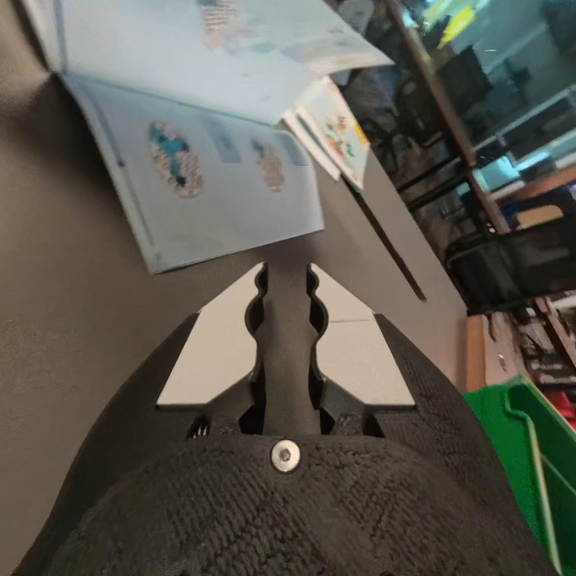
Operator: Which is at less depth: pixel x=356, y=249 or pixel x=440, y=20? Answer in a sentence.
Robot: Pixel x=356, y=249 is closer to the camera.
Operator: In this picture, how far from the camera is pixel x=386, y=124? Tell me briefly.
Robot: Maybe 325.1 centimetres.
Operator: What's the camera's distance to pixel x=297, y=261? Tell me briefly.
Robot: About 20.7 centimetres.
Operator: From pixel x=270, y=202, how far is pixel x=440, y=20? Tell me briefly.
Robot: Looks like 643.8 centimetres.
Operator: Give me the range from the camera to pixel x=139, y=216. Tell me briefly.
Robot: Depth: 13.0 centimetres.
